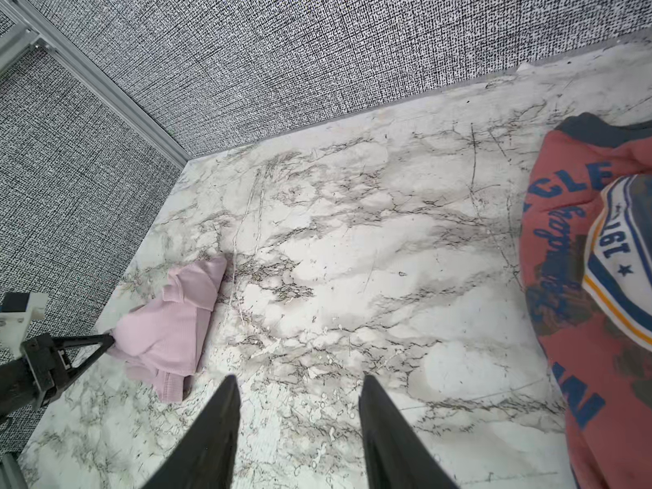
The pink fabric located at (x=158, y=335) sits 37.0 cm from the gripper's fingertips.
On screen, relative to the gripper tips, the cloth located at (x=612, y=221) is higher.
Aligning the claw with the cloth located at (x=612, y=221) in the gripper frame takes 21.1 cm right and 1.3 cm up.
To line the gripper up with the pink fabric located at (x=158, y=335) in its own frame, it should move 20.2 cm left and 20.9 cm down.
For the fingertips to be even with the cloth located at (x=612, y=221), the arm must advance 10.4 cm.
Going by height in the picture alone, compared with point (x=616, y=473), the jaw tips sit higher.
